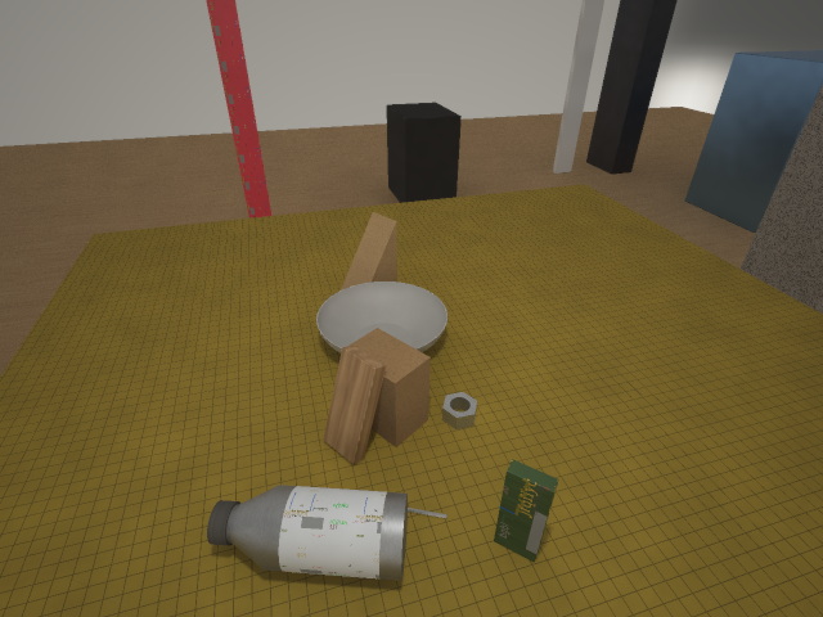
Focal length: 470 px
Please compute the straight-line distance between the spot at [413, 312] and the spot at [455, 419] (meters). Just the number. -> 0.19
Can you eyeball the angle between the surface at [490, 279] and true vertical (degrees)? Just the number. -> 90
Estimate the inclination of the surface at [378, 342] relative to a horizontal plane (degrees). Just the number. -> 0
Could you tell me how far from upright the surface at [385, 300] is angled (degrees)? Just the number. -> 48
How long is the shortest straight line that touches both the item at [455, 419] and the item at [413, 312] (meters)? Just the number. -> 0.06
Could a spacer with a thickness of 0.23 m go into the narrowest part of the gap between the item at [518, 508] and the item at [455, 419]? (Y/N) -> N.
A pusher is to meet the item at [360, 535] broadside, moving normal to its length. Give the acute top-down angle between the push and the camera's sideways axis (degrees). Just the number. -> 86
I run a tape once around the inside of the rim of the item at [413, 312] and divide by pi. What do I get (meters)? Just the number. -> 0.15
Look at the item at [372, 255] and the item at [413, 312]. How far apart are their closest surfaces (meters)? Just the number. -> 0.02
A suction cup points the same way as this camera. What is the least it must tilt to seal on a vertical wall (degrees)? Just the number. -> 34
